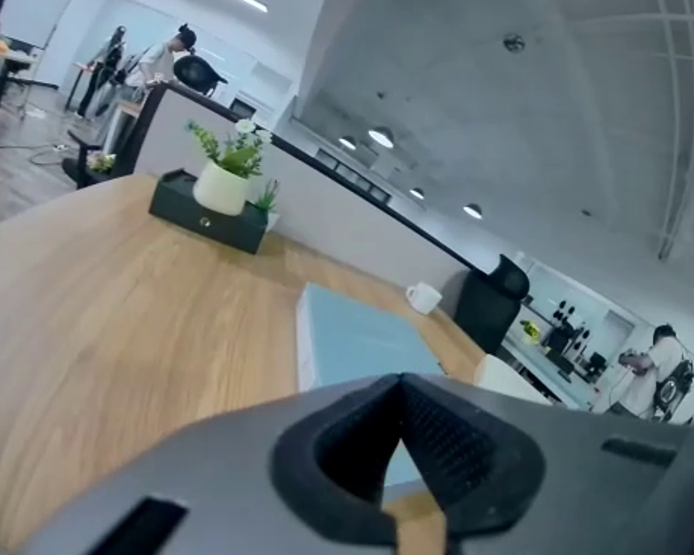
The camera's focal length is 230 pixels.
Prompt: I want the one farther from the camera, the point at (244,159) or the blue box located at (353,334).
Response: the point at (244,159)

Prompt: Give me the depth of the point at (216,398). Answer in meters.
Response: around 0.201 m

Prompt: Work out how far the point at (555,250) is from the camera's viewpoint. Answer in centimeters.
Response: around 361.0 cm

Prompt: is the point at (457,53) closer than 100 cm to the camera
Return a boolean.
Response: false

